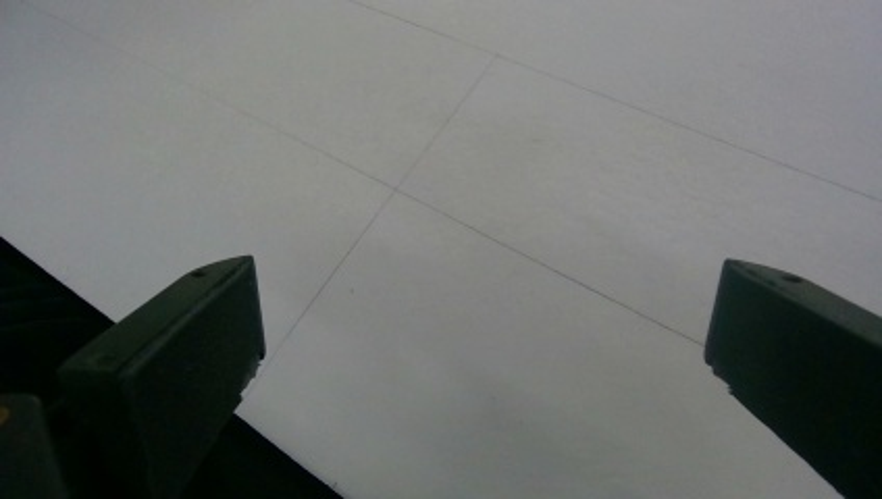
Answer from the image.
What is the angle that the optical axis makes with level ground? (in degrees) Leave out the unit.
66
